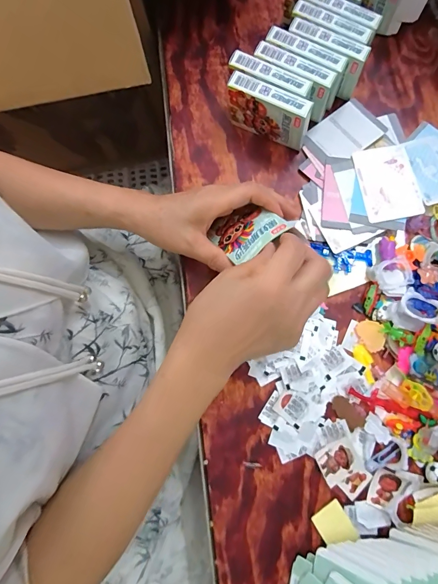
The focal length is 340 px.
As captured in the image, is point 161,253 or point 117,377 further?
point 161,253

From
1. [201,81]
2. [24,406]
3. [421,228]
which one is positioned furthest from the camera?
[201,81]

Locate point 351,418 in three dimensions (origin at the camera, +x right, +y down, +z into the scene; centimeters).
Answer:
(13.6, 12.6, 34.4)

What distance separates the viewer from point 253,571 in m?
0.34

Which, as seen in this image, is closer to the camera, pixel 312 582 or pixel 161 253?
pixel 312 582

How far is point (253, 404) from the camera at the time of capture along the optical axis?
1.183 ft

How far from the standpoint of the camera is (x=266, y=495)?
0.35 m

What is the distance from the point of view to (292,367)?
1.163 ft

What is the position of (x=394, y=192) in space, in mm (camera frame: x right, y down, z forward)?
(202, -115, 359)

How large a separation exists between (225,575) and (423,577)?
17.2 cm

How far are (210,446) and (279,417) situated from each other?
2.95 inches

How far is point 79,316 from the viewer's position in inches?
13.52

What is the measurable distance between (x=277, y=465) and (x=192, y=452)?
13.2cm

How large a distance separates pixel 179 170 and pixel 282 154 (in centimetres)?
12.5

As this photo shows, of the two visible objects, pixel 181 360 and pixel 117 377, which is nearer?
pixel 181 360

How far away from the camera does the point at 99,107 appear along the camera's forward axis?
1.855ft

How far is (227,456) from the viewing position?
357 millimetres

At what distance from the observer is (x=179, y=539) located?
438 mm

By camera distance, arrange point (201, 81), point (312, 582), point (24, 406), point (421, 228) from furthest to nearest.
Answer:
1. point (201, 81)
2. point (421, 228)
3. point (312, 582)
4. point (24, 406)

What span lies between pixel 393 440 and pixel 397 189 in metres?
0.27

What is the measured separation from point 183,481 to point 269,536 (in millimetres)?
131

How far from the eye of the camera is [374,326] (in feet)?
1.16

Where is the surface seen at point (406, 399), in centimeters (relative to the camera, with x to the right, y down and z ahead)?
(19.2, 10.7, 33.7)
